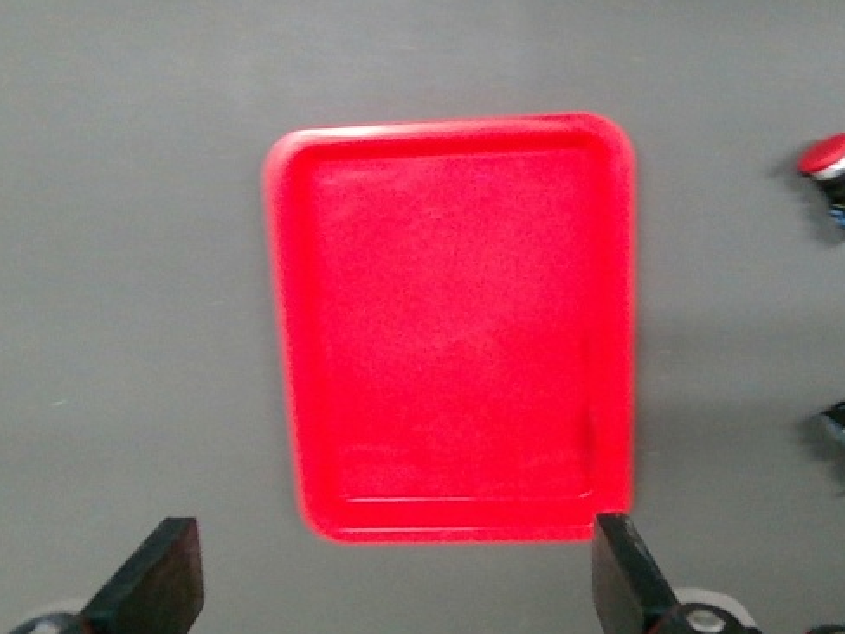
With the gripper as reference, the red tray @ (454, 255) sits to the right.
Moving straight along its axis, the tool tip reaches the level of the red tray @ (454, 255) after 0.368 m.
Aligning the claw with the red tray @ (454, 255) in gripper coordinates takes 0.020 m to the right and 0.069 m up.
